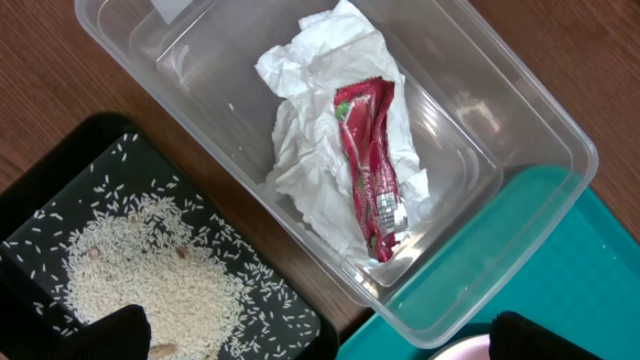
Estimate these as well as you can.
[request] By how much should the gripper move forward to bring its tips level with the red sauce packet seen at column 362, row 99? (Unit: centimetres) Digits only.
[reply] 20.9
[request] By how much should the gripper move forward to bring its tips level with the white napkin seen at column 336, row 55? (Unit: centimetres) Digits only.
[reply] 24.0
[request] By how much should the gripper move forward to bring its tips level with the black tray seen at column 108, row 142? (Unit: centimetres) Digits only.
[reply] 22.1
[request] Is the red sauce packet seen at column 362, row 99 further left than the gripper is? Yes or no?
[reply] No
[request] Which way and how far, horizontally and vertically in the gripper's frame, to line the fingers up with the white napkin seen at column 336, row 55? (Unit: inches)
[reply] 0.5 to the right, 2.0 up
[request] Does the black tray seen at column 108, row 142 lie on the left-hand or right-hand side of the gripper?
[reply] left
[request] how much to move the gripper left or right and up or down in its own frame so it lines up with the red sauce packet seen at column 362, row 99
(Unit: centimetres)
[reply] 3.1 to the right, 2.0 up
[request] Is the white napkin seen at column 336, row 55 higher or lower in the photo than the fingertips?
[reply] Higher
